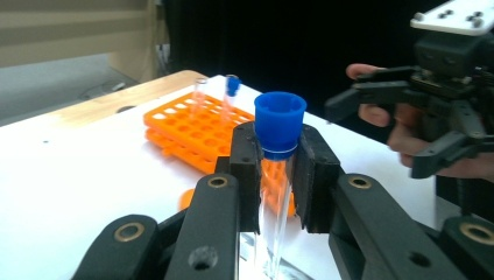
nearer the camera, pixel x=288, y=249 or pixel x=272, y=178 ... pixel x=272, y=178
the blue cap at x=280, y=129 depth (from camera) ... 3.6 inches
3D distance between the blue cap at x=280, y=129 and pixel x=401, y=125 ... 9.6 inches
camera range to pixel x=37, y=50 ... 49.4 inches
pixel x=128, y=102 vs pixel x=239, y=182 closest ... pixel x=239, y=182
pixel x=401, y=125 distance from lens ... 10.9 inches
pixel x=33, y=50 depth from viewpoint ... 48.8 inches
